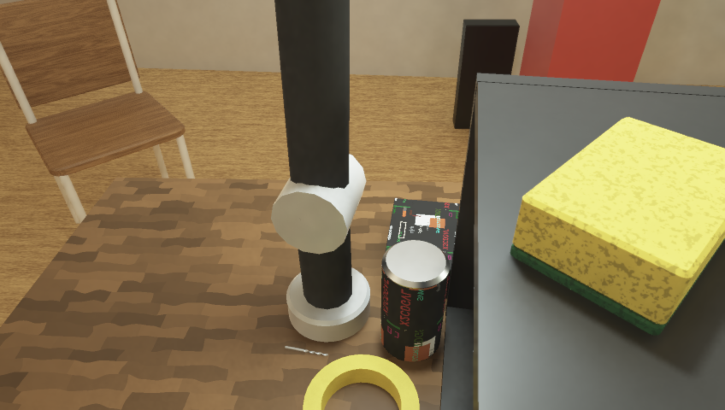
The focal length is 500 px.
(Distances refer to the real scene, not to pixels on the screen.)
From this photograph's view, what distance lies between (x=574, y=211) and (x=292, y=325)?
16.40 inches

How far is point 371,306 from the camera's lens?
1.949 ft

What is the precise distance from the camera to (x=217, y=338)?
559mm

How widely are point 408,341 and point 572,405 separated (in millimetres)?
335

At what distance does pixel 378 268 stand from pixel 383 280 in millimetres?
160

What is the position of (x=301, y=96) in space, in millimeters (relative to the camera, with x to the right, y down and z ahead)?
(-48, -86, 393)

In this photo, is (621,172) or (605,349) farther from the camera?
(621,172)

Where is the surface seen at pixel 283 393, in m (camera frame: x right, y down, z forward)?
(-0.080, 0.192, 0.504)

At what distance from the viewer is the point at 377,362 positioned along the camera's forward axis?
50.4 centimetres

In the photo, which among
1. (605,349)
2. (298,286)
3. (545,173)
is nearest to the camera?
(605,349)

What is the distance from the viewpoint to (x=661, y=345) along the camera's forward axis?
0.653ft

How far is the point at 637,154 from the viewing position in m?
0.245

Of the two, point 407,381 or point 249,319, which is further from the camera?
point 249,319

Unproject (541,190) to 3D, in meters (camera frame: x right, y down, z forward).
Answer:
(0.080, -0.006, 0.222)

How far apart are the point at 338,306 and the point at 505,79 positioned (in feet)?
0.966

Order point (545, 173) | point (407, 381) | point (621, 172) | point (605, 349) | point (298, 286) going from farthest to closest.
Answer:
point (298, 286) → point (407, 381) → point (545, 173) → point (621, 172) → point (605, 349)

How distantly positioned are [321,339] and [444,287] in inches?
6.23

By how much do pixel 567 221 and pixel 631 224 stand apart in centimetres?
2.5

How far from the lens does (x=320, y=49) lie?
0.369 meters

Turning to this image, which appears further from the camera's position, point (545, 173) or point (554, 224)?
point (545, 173)

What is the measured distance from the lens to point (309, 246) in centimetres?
47.5

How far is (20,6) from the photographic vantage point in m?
1.592

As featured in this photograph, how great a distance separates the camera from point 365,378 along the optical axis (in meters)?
0.509
